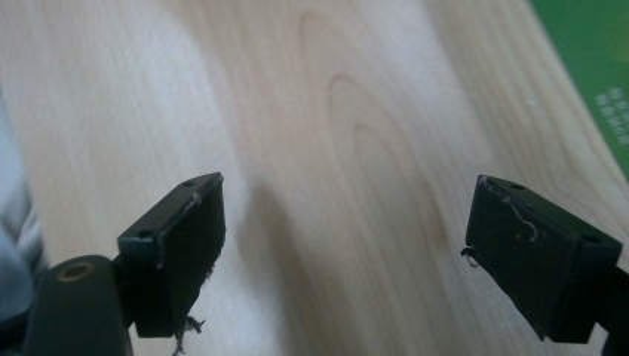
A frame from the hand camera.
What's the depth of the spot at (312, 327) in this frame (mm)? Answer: 111 mm
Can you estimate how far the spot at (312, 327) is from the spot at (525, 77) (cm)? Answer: 12.1 cm
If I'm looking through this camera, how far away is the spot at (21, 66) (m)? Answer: 0.131 m
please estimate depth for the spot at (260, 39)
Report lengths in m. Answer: 0.127 m
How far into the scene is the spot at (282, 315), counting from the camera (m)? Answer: 0.112 m
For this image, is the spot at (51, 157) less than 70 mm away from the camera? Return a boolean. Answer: false
